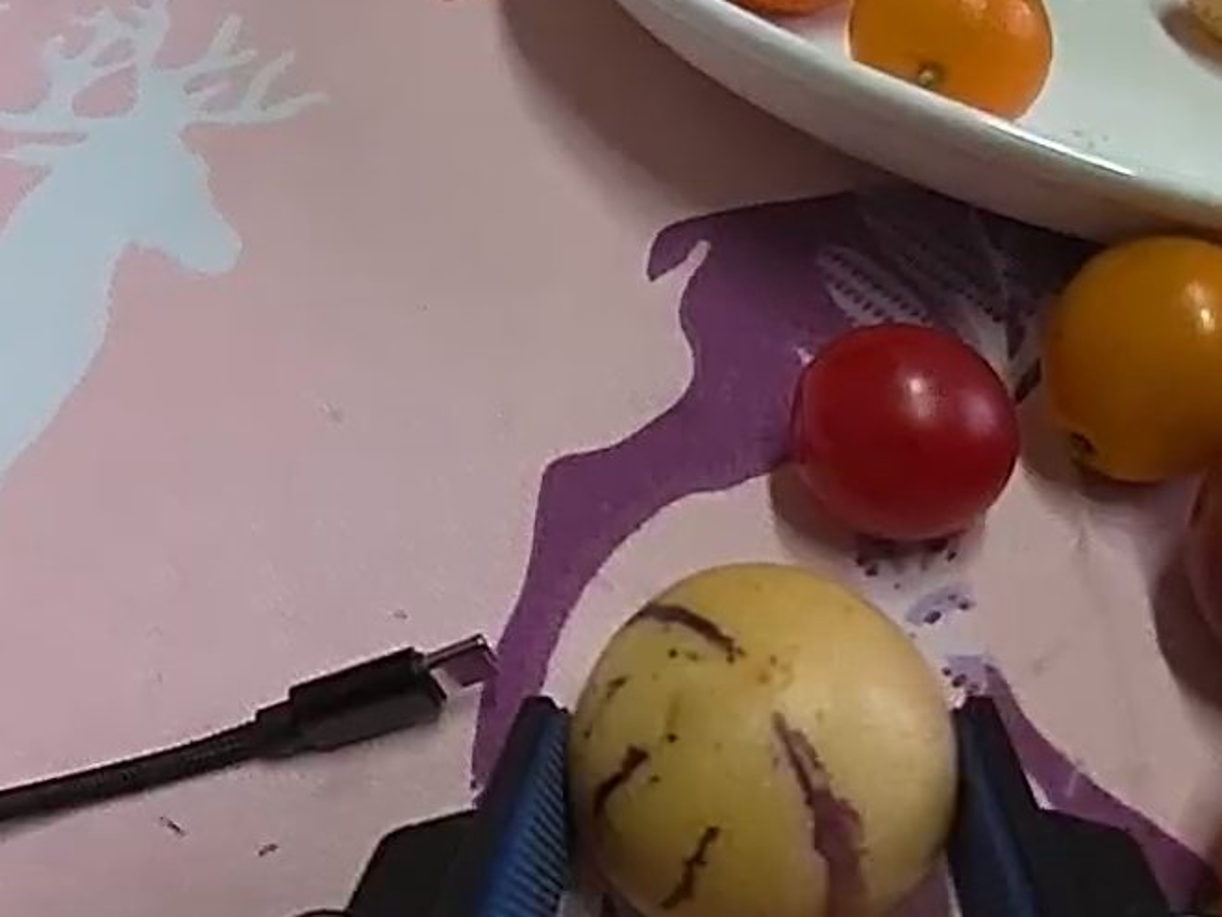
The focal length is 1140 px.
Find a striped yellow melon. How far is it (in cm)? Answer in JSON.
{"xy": [763, 762], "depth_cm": 10.0}
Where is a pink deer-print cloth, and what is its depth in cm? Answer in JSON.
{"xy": [69, 419], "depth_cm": 15.2}
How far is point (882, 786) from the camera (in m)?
0.102
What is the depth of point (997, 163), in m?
0.160
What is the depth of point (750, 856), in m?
0.099
